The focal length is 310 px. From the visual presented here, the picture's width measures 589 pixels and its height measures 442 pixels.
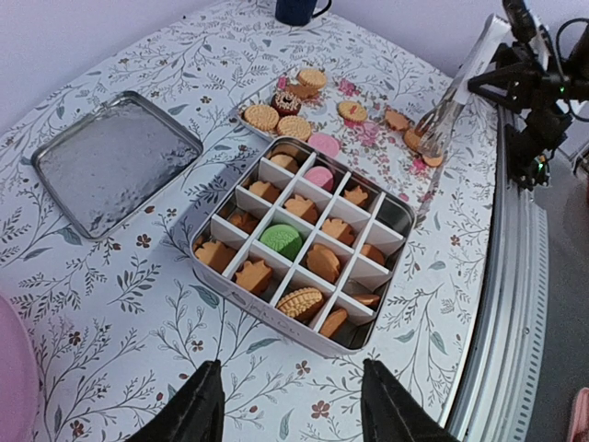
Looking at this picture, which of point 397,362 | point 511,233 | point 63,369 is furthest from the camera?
point 511,233

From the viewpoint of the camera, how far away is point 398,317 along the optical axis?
0.33 metres

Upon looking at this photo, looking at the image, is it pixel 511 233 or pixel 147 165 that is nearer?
pixel 147 165

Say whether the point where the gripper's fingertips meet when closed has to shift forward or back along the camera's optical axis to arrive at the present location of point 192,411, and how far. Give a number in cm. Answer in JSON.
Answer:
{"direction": "back", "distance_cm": 3.0}

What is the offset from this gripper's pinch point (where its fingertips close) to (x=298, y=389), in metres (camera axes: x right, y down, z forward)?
(0.006, 0.112, 0.175)

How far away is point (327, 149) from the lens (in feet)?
1.36

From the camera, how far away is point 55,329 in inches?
9.46

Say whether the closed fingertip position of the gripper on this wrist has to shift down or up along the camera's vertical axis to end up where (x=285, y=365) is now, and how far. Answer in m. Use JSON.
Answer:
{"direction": "down", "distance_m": 0.091}

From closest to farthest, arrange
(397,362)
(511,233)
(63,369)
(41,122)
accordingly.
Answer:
(63,369), (397,362), (41,122), (511,233)

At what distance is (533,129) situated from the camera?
47.0 cm

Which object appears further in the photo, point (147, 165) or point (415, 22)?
point (415, 22)

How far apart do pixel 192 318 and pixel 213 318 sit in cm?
2.1

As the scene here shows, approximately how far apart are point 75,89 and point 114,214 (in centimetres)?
26.4

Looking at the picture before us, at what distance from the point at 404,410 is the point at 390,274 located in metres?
0.24

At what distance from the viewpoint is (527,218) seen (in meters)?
0.46

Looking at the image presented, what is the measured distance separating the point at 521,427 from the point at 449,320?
0.652 ft

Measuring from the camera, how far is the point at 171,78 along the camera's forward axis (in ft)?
1.45

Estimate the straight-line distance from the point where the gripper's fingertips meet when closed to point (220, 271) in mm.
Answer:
197

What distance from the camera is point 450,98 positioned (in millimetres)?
360

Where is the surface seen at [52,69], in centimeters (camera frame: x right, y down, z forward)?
(-38.4, -23.7, 36.5)

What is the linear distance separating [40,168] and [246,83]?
33.3 centimetres

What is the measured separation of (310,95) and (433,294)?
33.9 centimetres

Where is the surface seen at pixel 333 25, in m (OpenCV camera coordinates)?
(0.100, -0.457, 0.651)

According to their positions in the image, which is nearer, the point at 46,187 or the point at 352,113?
the point at 46,187

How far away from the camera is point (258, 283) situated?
0.28m

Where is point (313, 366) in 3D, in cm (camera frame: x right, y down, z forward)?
(2.1, 14.6, 28.4)

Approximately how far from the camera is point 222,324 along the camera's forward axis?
11.28 inches
